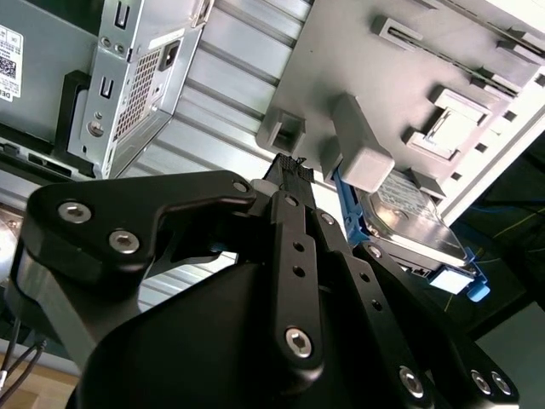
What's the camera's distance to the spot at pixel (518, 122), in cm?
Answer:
34.8 cm.
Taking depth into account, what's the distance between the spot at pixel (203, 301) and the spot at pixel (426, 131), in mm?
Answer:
approx 344 mm
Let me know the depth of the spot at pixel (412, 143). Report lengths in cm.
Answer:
Around 35.0 cm.
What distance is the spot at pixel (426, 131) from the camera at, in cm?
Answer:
Depth: 35.1 cm.
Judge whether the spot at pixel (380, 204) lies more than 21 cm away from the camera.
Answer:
yes
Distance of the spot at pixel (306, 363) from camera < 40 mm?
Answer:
no
